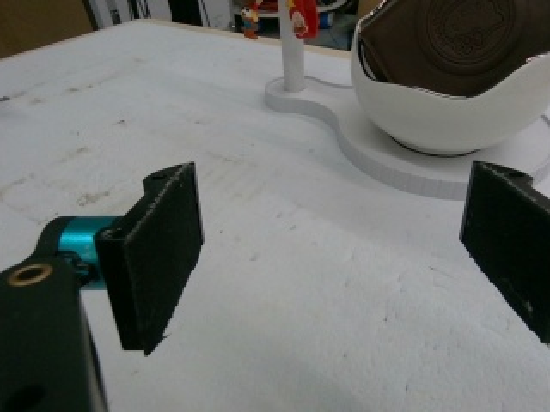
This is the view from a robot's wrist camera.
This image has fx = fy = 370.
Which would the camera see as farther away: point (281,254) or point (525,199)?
Point (281,254)

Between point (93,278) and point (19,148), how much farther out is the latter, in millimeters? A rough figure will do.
259mm

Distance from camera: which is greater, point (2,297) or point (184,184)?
Point (184,184)

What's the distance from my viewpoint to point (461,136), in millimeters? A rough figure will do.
220mm

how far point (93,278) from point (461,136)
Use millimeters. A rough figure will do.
215mm

